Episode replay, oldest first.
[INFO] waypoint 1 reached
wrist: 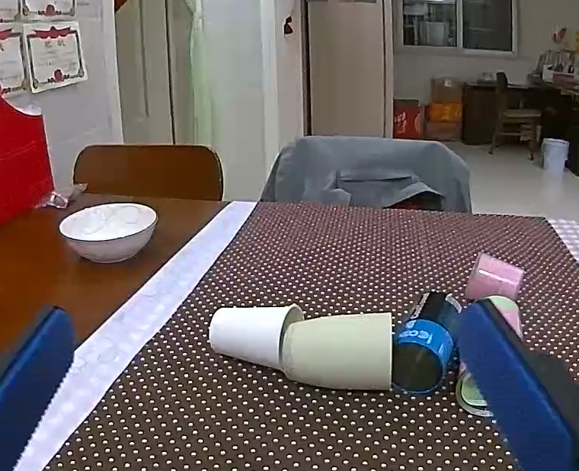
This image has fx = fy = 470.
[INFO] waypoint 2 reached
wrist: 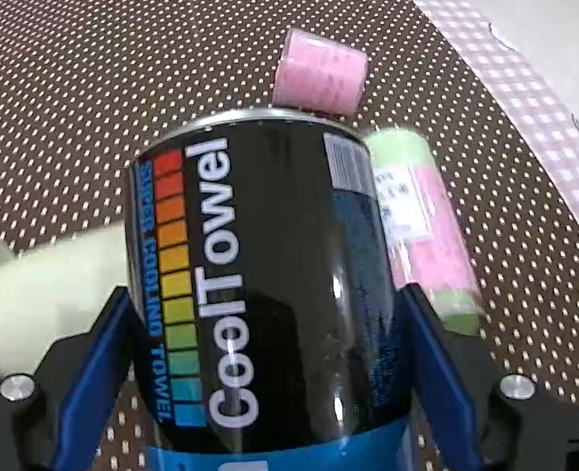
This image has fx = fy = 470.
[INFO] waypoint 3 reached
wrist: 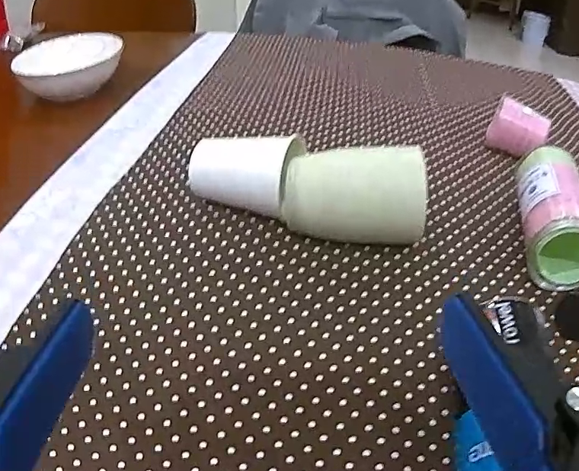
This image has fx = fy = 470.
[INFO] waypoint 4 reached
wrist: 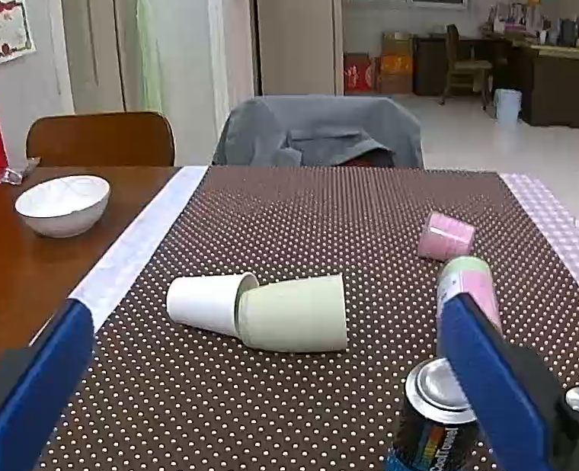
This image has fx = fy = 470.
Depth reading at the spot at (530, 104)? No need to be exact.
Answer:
360 centimetres
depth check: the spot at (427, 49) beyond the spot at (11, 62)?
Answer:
yes
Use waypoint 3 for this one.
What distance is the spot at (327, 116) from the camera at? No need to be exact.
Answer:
55 centimetres
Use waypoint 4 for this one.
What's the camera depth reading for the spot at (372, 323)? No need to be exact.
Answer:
53 centimetres
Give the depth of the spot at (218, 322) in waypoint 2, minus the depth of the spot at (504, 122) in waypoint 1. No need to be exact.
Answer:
-409 centimetres
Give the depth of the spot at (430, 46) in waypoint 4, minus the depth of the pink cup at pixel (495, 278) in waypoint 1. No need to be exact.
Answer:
378 centimetres
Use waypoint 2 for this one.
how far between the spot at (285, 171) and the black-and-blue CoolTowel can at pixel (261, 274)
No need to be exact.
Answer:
2 centimetres
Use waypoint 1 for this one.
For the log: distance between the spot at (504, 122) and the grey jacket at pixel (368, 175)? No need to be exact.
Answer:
370 centimetres
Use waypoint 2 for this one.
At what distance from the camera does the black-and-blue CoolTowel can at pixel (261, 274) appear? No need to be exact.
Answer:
9 centimetres
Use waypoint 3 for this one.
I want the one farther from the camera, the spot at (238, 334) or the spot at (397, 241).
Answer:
the spot at (397, 241)
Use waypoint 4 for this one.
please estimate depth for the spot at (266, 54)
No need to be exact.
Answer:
386 centimetres
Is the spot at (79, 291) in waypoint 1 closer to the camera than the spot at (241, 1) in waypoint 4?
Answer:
yes
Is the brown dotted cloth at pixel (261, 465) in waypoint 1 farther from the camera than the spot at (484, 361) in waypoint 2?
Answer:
yes
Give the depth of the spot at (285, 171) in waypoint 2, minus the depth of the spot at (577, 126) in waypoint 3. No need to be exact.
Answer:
-49 centimetres
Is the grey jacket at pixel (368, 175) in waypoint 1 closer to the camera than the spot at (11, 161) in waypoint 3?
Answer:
no
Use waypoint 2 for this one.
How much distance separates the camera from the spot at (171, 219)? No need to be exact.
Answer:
9 centimetres
